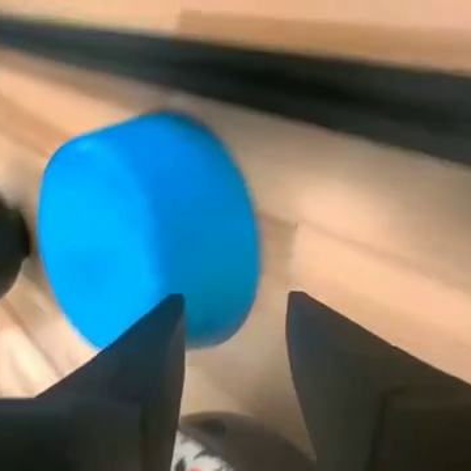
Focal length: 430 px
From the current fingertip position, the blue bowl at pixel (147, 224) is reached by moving 28 mm to the left, 8 mm up and 44 mm forward.
